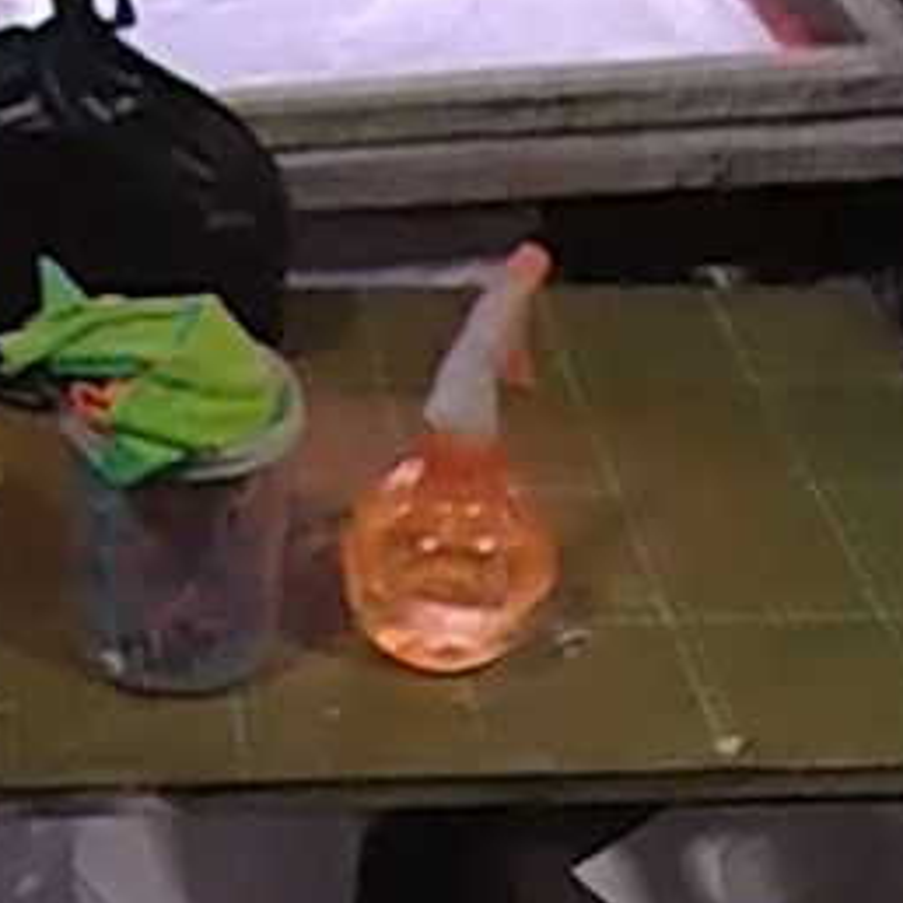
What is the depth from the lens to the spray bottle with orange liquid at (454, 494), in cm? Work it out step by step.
Edge pixels: (494, 268), (500, 658)
Physical span across the view ≈ 16.8 cm
Apparent span = √((500 − 494)² + (658 − 268)²) = 390 px
Focal length ≈ 1960 px
Distance from the camera = focal length × physical span / apparent span = 1960 × 16.8 / 390 = 84.4 cm
